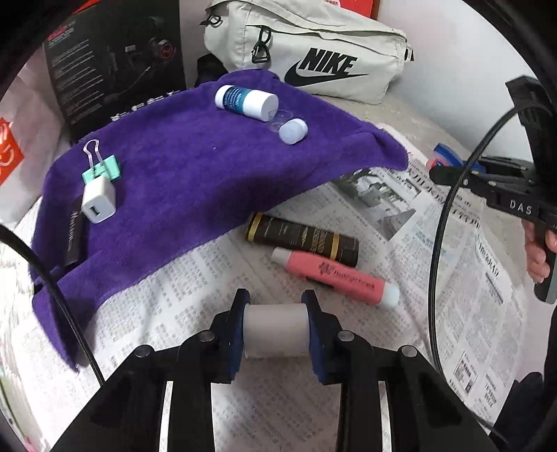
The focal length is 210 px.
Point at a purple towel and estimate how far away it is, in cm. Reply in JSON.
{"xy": [195, 167], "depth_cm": 17.9}
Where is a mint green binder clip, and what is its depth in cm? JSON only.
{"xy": [103, 170], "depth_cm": 15.7}
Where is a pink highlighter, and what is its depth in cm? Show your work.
Position in the image: (336, 278)
Edges: (331, 287), (340, 263)
Size in pixels = sqrt((340 - 331)^2 + (287 - 263)^2) = 26 px
Real size ≈ 1.6 cm
Distance from the camera = focal length * real size / size in pixels = 210 * 1.6 / 26 = 12.9 cm
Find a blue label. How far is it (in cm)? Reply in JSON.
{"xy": [245, 100], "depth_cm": 20.4}
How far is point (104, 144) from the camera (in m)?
0.181
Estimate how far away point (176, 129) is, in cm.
21.4
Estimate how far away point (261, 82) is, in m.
0.249
